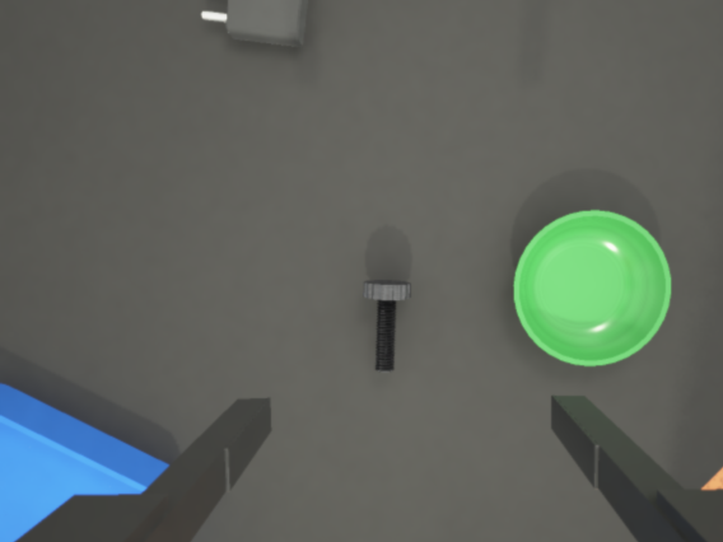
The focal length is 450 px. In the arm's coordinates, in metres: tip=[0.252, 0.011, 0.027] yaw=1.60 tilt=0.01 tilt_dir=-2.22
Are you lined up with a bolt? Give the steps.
Bolt: at (386, 317)
Where the gripper would land: (412, 336)
Gap right in the image ≈ -0.015 m
Gap up in the image ≈ 0.015 m
Image right, in the arm's axes = (cos(yaw), sin(yaw)) = (cos(1.60), sin(1.60)) = (-0.029, 1.000)
Image up, in the arm's axes = (-sin(yaw), cos(yaw)) = (-1.000, -0.029)
Move = gap right × image right + gap up × image up = -0.015 × (-0.029, 1.000) + 0.015 × (-1.000, -0.029) = (-0.015, -0.015) m
Goal = tip + move = (0.252, 0.011) + (-0.015, -0.015) = (0.237, -0.004) m
Length of the move = √((-0.015)² + (-0.015)²) = 0.021 m
Lined up (within 0.02 m)? 0.021 ≥ 0.02, so no
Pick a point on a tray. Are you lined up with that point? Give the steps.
Tray: at (54, 472)
Where the gripper would land: (412, 336)
Gap right in the image ≈ -0.234 m
Gap up in the image ≈ -0.086 m
Image right, in the arm's axes = (cos(yaw), sin(yaw)) = (cos(1.60), sin(1.60)) = (-0.029, 1.000)
Image up, in the arm's axes = (-sin(yaw), cos(yaw)) = (-1.000, -0.029)
Move = gap right × image right + gap up × image up = -0.234 × (-0.029, 1.000) + (-0.086) × (-1.000, -0.029) = (0.093, -0.232) m
Goal = tip + move = (0.252, 0.011) + (0.093, -0.232) = (0.345, -0.221) m
Length of the move = √(0.093² + (-0.232)²) = 0.250 m
Lined up (within 0.02 m)? 0.250 ≥ 0.02, so no
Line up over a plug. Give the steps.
Plug: at (264, 5)
Where the gripper would land: (412, 336)
Gap right in the image ≈ -0.083 m
Gap up in the image ≈ 0.199 m
Image right, in the arm's axes = (cos(yaw), sin(yaw)) = (cos(1.60), sin(1.60)) = (-0.029, 1.000)
Image up, in the arm's axes = (-sin(yaw), cos(yaw)) = (-1.000, -0.029)
Move = gap right × image right + gap up × image up = -0.083 × (-0.029, 1.000) + 0.199 × (-1.000, -0.029) = (-0.197, -0.089) m
Goal = tip + move = (0.252, 0.011) + (-0.197, -0.089) = (0.055, -0.078) m
Length of the move = √((-0.197)² + (-0.089)²) = 0.216 m
Lined up before moving (within 0.02 m)? 0.216 ≥ 0.02, so no
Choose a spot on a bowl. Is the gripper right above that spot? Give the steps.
Bowl: at (592, 288)
Where the gripper would land: (412, 336)
Gap right in the image ≈ 0.113 m
Gap up in the image ≈ 0.030 m
Image right, in the arm's axes = (cos(yaw), sin(yaw)) = (cos(1.60), sin(1.60)) = (-0.029, 1.000)
Image up, in the arm's axes = (-sin(yaw), cos(yaw)) = (-1.000, -0.029)
Move = gap right × image right + gap up × image up = 0.113 × (-0.029, 1.000) + 0.030 × (-1.000, -0.029) = (-0.033, 0.112) m
Goal = tip + move = (0.252, 0.011) + (-0.033, 0.112) = (0.219, 0.123) m
Length of the move = √((-0.033)² + 0.112²) = 0.117 m
Lined up (within 0.02 m)? 0.117 ≥ 0.02, so no
